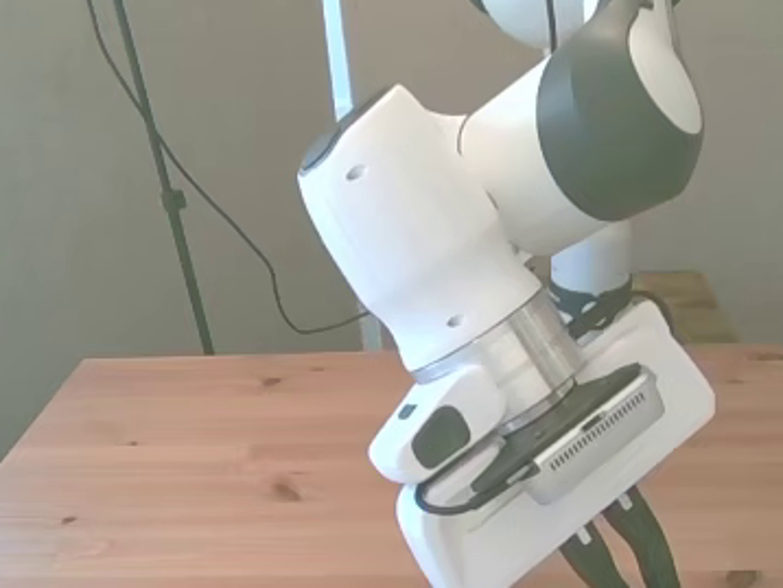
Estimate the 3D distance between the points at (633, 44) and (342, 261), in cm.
18.1
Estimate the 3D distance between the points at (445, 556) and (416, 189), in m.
0.188
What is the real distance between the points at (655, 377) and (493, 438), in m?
0.107
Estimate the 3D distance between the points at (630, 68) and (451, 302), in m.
0.143
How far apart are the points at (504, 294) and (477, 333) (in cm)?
2.7
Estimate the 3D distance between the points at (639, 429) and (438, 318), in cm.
13.9
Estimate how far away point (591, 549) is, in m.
0.489
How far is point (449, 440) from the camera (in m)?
0.438
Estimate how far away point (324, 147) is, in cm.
42.5
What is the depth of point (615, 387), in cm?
48.8
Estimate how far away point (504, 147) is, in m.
0.457
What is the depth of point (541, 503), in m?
0.471
